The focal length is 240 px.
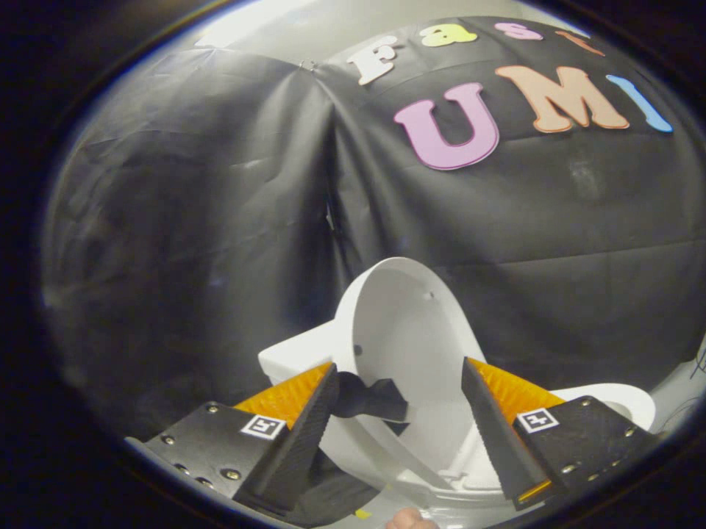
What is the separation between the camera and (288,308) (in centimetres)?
62.8

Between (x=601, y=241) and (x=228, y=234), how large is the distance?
0.981m

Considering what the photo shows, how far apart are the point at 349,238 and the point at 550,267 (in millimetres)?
631

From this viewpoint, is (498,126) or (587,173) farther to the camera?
(498,126)

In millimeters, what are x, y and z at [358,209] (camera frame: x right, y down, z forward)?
(14, -219, 814)

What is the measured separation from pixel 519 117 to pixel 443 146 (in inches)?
11.00

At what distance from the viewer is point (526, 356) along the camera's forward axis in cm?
55.4

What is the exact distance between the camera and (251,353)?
547 millimetres

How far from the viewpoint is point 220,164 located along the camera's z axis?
0.583m

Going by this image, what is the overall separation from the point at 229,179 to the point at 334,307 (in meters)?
0.546

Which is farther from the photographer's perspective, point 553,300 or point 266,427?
point 553,300

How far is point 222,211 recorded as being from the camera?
57.7 centimetres

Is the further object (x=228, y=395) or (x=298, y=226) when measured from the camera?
(x=298, y=226)

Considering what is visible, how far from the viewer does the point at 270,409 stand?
93 millimetres

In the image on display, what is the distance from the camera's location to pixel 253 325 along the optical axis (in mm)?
568

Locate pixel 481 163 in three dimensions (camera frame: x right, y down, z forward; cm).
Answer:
(36.0, -35.2, 58.0)

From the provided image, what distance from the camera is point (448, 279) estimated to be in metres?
0.709
